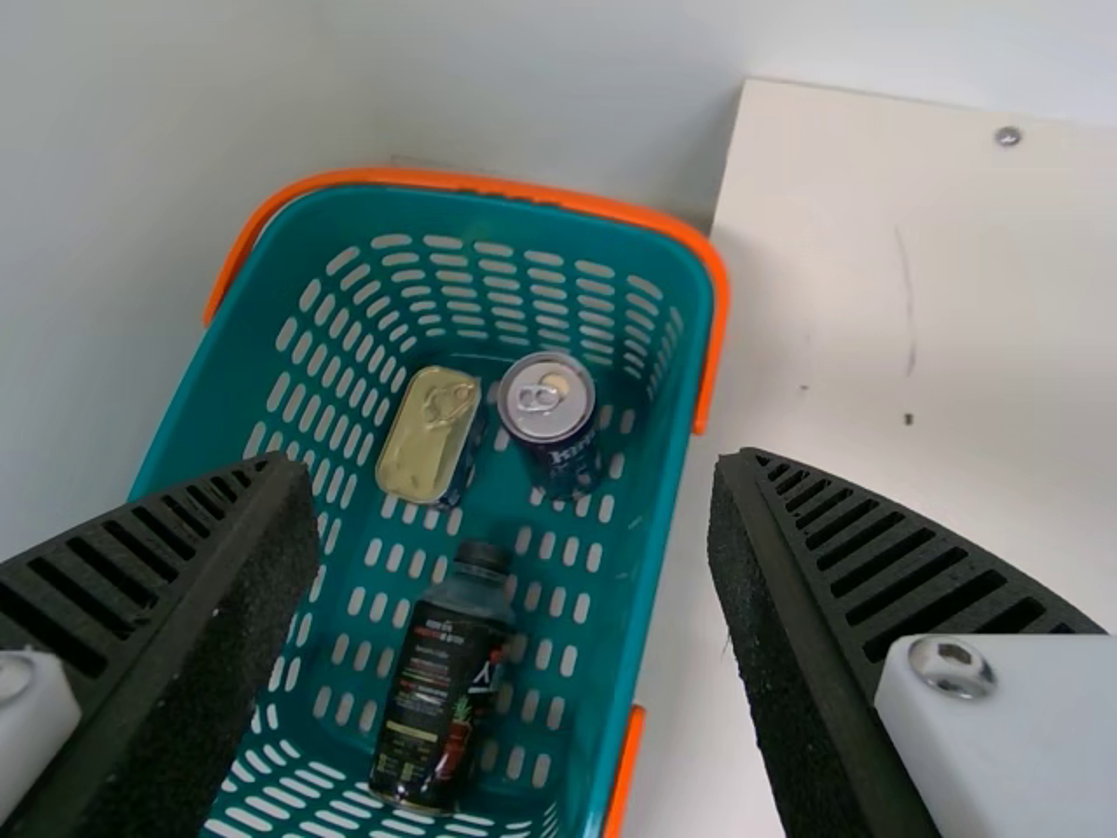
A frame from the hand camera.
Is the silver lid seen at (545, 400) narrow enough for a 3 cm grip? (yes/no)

no

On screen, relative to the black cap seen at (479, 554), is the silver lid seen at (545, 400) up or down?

up

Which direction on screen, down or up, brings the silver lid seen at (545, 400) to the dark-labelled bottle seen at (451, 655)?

down

